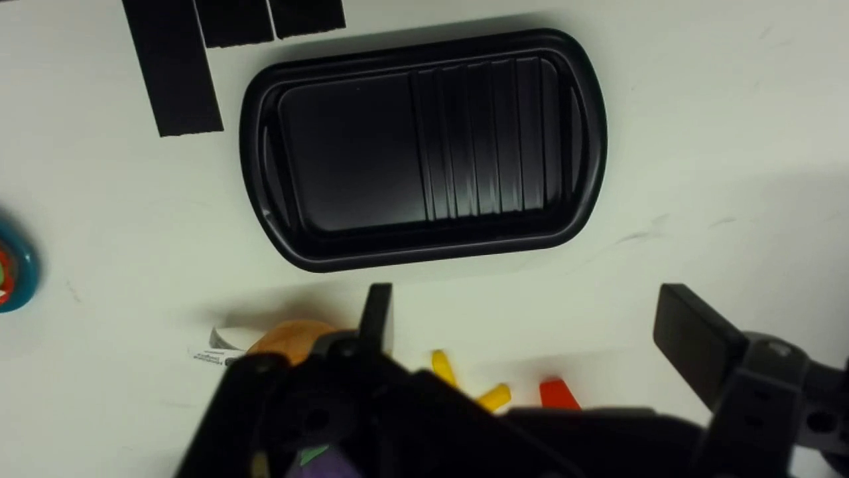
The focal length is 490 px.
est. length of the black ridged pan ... 258 mm
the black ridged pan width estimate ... 154 mm
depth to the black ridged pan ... 373 mm
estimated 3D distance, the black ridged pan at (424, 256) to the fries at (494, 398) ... 158 mm
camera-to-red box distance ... 426 mm
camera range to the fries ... 439 mm
